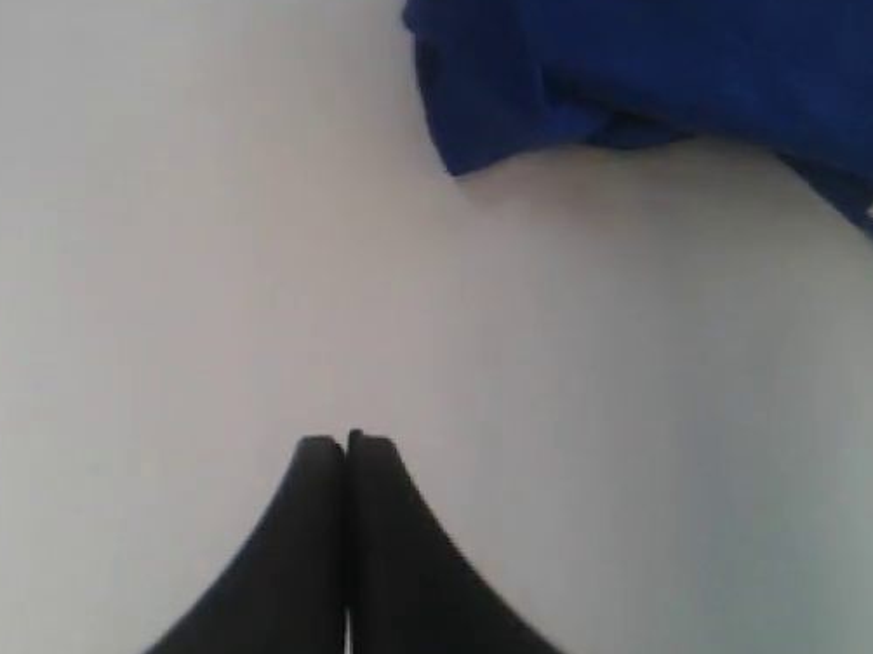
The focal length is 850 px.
Question: I need to know whether the cloth located at x=597, y=18 is less than 320 mm from the hand's fingertips.
Options: No | Yes
Answer: Yes

